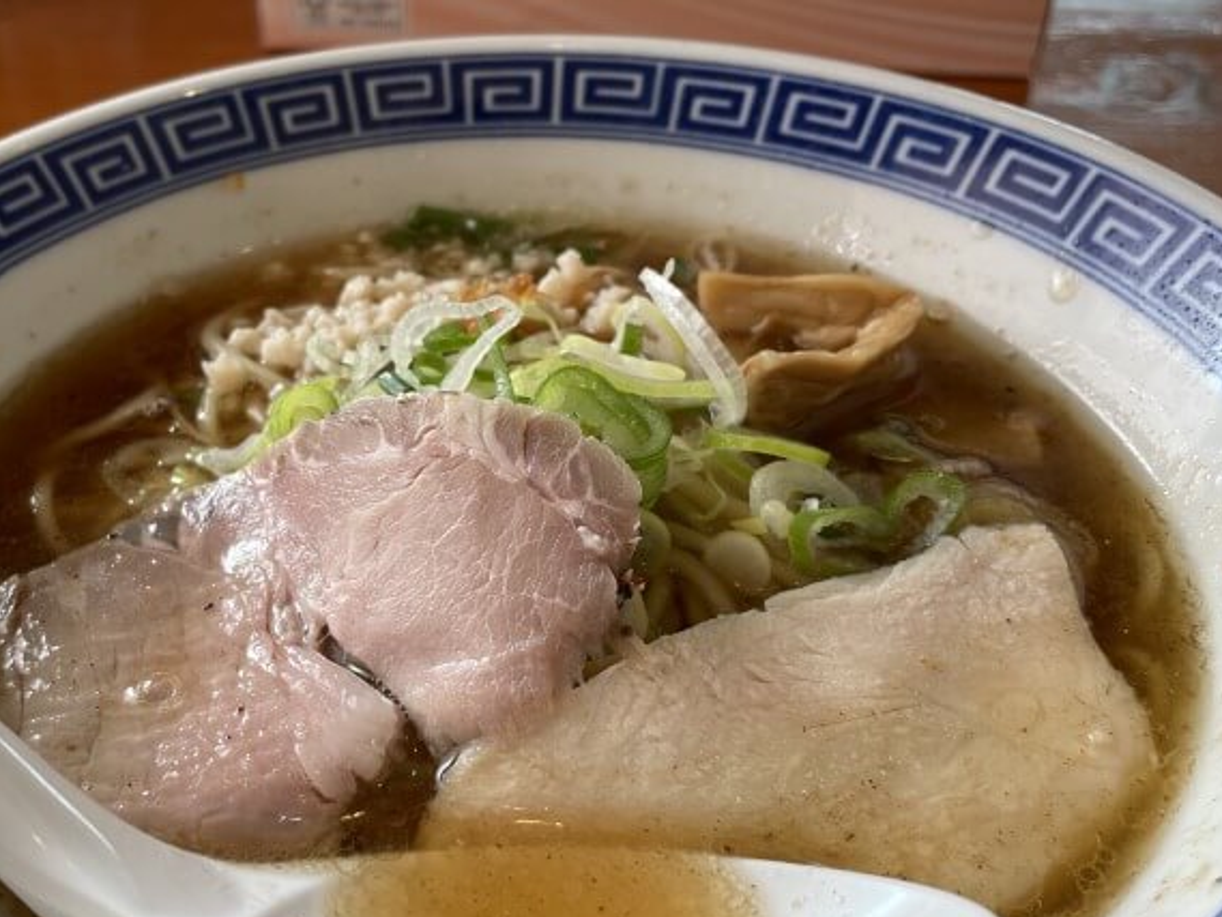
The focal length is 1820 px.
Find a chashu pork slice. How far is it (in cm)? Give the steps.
Location: (845, 733)
Opposite edges: (445, 784), (1135, 701)
Size in pixels = sqrt((1135 - 445)^2 + (784 - 701)^2) = 695 px
Actual size: about 8.1 cm
Distance from the camera = focal length * actual size / size in pixels = 1820 * 8.1 / 695 = 21.2 cm
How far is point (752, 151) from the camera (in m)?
0.287
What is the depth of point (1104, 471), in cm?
25.3
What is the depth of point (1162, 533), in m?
0.241
